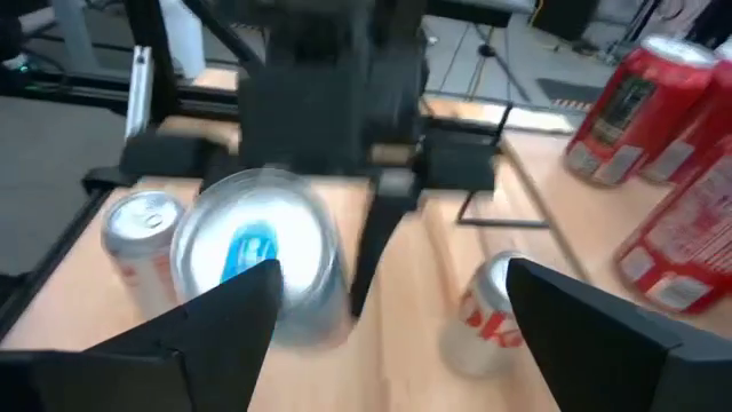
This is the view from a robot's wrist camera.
### How far should the fingers shift up or down, in the wrist frame, to be in line with the silver canned beverage at (257, 219)?
up: 10mm

### find the forward offset of the red aluminium drink can at (675, 255) from the fingertips along the tool axis
112mm

### Operator question: is the red aluminium drink can at (675, 255) on the right of the gripper? Answer yes or no.
yes

